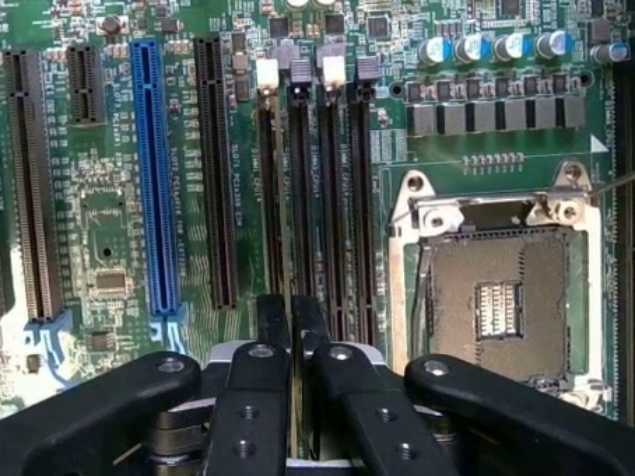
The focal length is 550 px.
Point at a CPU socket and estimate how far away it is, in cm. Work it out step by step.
Location: (491, 293)
Edge pixels: (391, 293), (602, 283)
Size in pixels = √((602 - 391)² + (293 - 283)²) = 211 px
Actual size ≈ 7.7 cm
Depth = focal length · actual size / size in pixels = 550 · 7.7 / 211 = 20.1 cm
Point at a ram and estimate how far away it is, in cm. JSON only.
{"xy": [287, 262], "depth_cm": 19.0}
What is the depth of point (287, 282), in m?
0.190
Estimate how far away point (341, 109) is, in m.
0.186
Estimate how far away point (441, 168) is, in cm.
19.1
